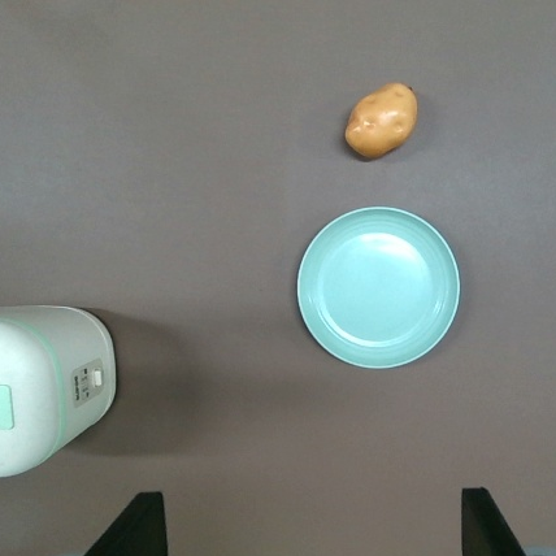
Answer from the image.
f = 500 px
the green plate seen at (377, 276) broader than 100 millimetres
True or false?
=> True.
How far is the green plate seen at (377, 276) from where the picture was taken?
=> ~626 millimetres.
